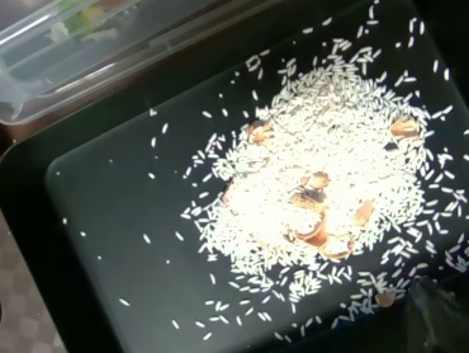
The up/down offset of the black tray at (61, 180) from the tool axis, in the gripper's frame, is 2 inches down.
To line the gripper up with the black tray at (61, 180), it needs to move 3 inches left.
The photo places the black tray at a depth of 10 inches.
